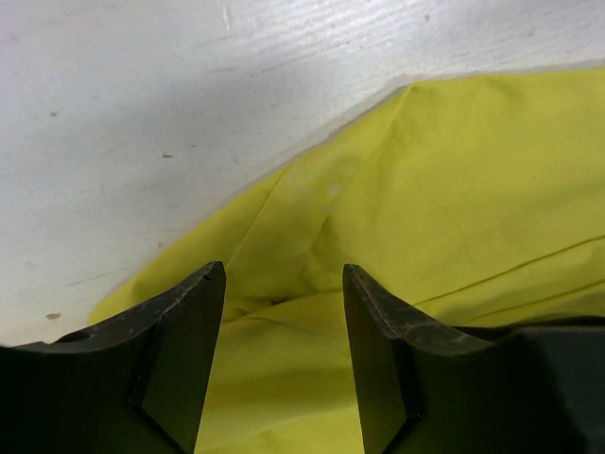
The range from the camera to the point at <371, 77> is 15.2 centimetres.
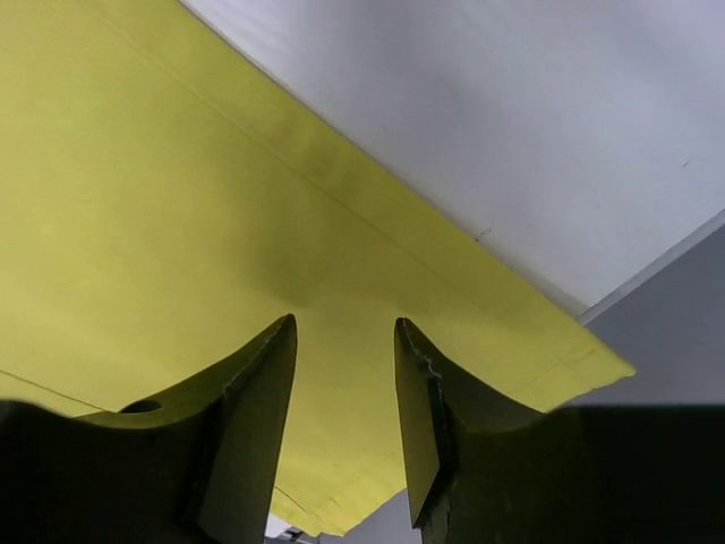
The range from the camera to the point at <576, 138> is 12.3 centimetres.
